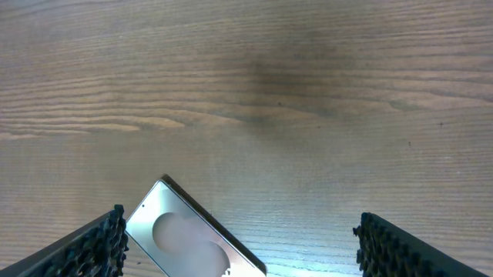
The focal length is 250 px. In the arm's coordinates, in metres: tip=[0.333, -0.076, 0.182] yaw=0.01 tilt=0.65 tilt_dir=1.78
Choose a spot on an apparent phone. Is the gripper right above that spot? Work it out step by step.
Apparent phone: pixel (187, 242)
Going straight down, the gripper lands at: (272, 199)
Offset right in the picture ≈ -0.095 m
Offset up in the picture ≈ -0.049 m
Picture right, in the arm's axes = (cos(yaw), sin(yaw)) = (cos(0.01), sin(0.01)) = (1.000, 0.010)
Picture up, in the arm's axes = (-sin(yaw), cos(yaw)) = (-0.010, 1.000)
Move = offset right × picture right + offset up × picture up = -0.095 × (1.000, 0.010) + (-0.049) × (-0.010, 1.000) = (-0.095, -0.050) m
Goal = tip + move = (0.333, -0.076) + (-0.095, -0.050) = (0.238, -0.126) m
Distance to move = √((-0.095)² + (-0.050)²) = 0.107 m
Lined up (within 0.02 m)? 0.107 ≥ 0.02, so no
